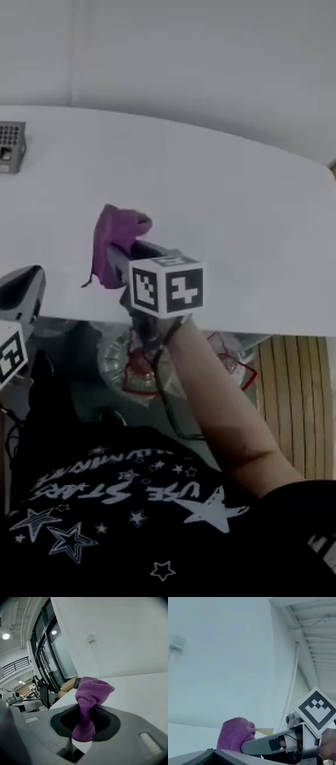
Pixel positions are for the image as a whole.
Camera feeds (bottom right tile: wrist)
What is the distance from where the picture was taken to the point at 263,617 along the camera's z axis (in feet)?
4.285

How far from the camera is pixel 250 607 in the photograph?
1114mm

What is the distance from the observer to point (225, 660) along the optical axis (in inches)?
33.52

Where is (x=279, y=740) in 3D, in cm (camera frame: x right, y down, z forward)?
(5.3, 10.0, 17.5)

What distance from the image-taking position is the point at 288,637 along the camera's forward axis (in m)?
1.971

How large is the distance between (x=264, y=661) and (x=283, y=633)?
84.3 centimetres

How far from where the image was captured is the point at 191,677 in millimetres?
624

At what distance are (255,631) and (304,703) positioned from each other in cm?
113.9

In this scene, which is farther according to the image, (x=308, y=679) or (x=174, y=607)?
(x=308, y=679)

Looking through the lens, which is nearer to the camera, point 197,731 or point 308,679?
point 197,731

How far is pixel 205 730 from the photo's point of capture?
1.865ft

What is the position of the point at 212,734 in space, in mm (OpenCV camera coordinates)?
(-222, 321, 546)

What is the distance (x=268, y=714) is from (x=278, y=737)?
4.650ft

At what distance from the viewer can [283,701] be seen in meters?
1.987

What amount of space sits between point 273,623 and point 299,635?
935mm

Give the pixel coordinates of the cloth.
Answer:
(236, 731)

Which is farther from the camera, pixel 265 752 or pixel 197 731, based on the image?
pixel 197 731

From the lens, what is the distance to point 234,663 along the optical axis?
0.927 metres
